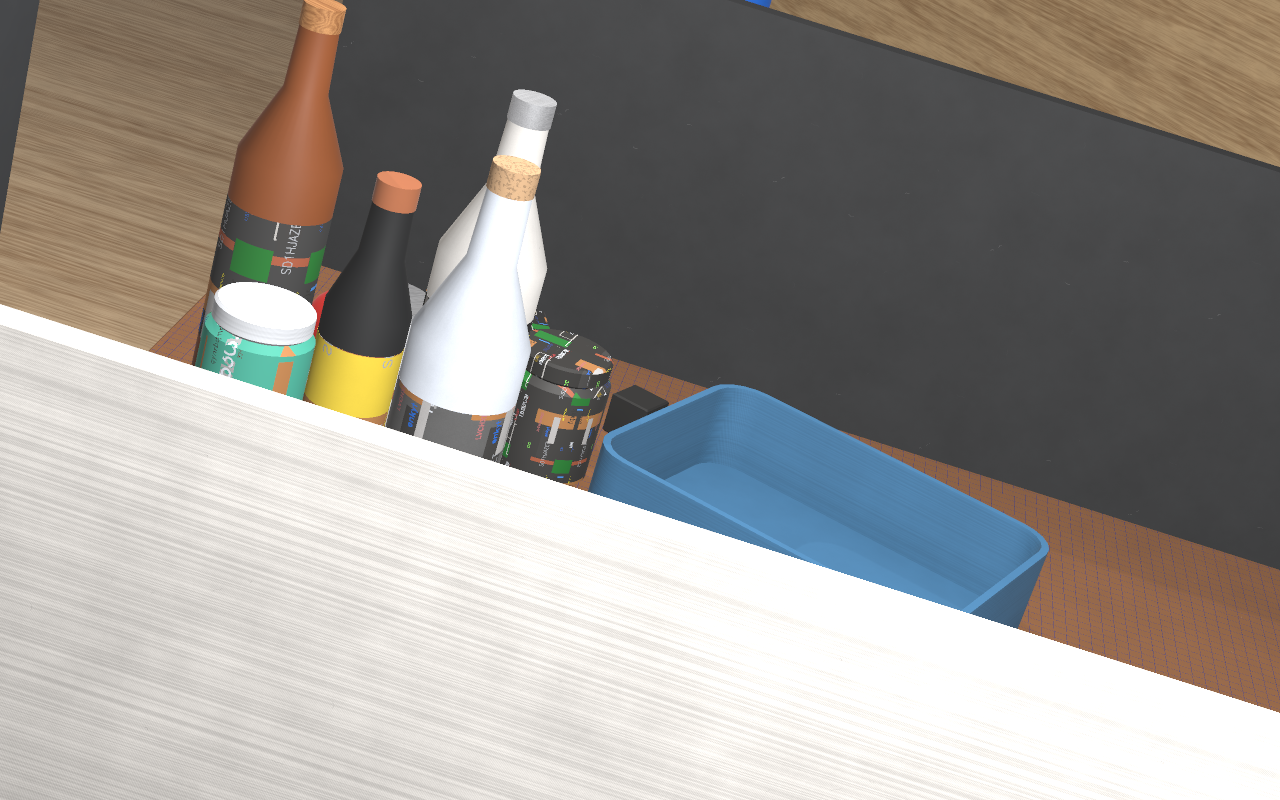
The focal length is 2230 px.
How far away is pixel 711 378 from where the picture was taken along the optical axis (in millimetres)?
2088

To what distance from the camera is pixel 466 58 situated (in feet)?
6.590

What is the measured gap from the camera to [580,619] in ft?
3.343

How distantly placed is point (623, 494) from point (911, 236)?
1.830 ft

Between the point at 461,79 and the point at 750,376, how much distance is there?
15.05 inches

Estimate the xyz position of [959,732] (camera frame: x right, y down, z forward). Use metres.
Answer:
(0.145, 0.151, 1.012)

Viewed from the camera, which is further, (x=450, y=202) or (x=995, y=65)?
(x=995, y=65)

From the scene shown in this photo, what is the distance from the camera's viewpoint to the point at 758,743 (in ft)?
3.377

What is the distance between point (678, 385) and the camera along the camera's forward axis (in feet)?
6.197

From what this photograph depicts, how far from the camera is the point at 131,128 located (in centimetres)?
399.3

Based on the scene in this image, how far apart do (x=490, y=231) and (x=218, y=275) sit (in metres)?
0.330

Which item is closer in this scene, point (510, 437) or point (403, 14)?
point (510, 437)

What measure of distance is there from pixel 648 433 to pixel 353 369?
25.2cm

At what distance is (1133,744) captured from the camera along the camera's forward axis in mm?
1001

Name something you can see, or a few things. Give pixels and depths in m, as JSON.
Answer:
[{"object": "jar", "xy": [559, 406], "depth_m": 1.609}]

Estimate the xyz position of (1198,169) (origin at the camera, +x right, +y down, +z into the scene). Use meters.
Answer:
(0.488, -0.202, 1.948)

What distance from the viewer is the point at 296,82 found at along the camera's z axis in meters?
1.547

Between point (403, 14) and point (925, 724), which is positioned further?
point (403, 14)
